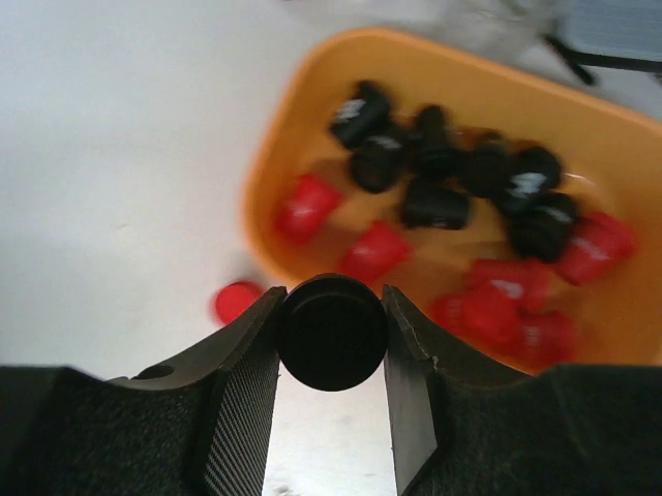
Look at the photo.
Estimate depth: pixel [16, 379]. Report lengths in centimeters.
3 cm

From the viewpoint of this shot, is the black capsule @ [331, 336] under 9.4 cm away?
no

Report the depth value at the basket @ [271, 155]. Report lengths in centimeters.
24 cm

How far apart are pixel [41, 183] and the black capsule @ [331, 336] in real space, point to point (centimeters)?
29 cm

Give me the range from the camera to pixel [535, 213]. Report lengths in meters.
0.26 m

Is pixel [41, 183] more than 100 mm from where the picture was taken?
yes

